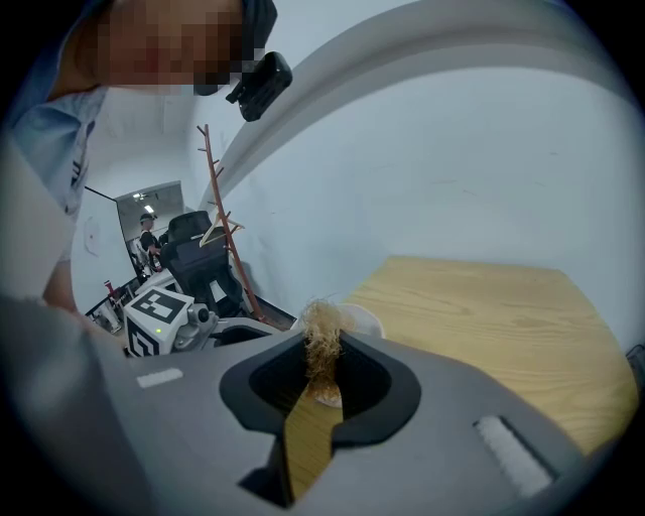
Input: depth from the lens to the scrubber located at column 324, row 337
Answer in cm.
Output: 9.3
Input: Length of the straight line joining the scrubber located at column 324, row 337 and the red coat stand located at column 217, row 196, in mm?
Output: 1060
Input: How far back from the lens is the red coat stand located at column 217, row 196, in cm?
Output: 79.9
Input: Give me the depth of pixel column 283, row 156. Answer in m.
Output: 0.683
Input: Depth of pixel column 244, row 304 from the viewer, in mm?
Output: 1490
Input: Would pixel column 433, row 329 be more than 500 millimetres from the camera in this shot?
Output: No
